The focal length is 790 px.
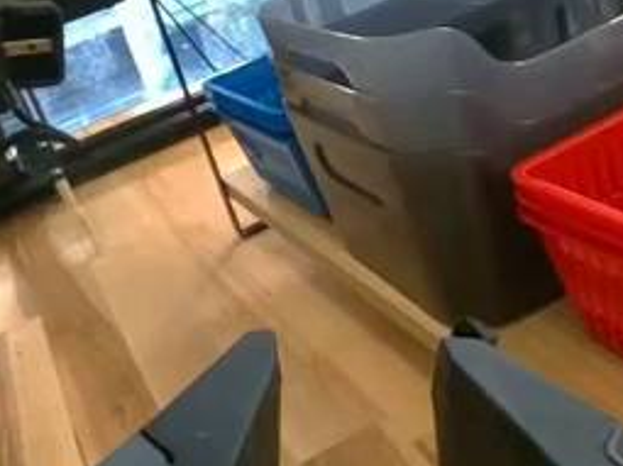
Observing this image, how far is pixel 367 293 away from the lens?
0.39m

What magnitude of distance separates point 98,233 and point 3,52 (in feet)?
0.50

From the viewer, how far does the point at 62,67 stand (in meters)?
0.60

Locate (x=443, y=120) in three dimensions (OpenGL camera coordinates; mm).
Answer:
(44, 38, -268)

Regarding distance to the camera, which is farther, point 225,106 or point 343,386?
point 225,106

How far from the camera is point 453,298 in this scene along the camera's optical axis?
0.32m

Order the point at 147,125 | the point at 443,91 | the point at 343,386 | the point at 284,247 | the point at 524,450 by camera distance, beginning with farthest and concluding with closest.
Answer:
the point at 147,125, the point at 284,247, the point at 343,386, the point at 443,91, the point at 524,450

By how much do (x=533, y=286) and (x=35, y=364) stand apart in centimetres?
30.4

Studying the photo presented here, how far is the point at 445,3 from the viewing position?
40.1 centimetres

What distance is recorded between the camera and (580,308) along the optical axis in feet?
0.93

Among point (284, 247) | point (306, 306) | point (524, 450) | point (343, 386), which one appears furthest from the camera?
point (284, 247)

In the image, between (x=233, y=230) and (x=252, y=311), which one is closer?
(x=252, y=311)

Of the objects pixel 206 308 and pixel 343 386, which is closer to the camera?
pixel 343 386

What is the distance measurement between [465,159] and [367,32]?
0.14m

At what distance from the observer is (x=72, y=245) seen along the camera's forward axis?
614mm

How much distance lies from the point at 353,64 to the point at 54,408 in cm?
26.3

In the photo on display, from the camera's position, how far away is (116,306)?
0.51 meters

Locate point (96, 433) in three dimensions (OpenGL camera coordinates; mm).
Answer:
(-109, -101, -397)

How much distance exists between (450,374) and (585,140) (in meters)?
0.20

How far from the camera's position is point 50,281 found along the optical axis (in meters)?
0.57

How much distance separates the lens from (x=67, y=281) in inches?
21.96

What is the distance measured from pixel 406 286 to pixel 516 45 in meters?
0.16

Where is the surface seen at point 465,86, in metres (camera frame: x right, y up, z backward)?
(0.050, 0.048, -0.262)
